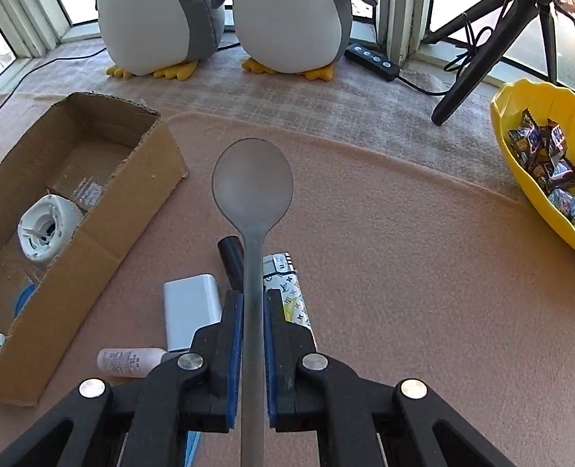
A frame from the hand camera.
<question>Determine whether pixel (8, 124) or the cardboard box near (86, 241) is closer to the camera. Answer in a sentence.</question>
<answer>The cardboard box near (86, 241) is closest.</answer>
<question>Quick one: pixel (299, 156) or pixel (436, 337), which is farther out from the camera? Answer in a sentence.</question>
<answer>The more distant is pixel (299, 156).</answer>
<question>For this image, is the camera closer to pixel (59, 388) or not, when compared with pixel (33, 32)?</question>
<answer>yes</answer>
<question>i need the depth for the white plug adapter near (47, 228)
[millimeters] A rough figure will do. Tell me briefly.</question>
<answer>About 201 mm.</answer>
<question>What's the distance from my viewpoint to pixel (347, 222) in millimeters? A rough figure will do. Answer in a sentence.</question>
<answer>It's about 231 mm away.</answer>
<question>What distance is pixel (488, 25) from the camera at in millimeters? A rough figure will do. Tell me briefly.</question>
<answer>Roughly 221 mm from the viewpoint.</answer>
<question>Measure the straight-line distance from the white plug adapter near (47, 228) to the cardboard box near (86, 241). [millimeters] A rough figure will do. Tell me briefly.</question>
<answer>Around 65 mm.</answer>
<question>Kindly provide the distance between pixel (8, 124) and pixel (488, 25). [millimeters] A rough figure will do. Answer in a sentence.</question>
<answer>That's roughly 687 mm.</answer>
